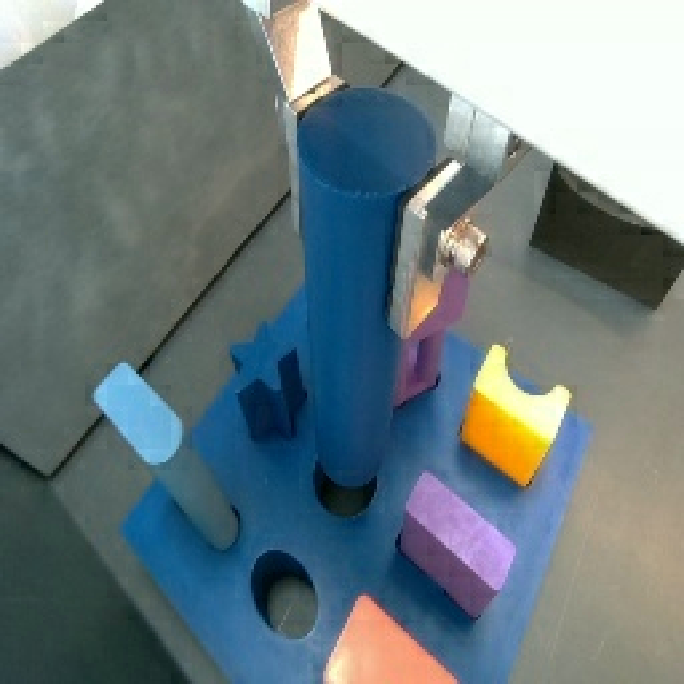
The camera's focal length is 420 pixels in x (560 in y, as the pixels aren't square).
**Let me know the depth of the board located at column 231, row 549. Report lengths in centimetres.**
~26.3 centimetres

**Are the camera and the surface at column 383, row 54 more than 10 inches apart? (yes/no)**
yes

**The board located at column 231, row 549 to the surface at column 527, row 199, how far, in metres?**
~0.401 metres

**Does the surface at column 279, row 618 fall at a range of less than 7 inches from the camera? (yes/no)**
no

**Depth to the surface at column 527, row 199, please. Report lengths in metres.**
~0.455 metres

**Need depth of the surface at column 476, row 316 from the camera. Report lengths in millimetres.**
~390 millimetres

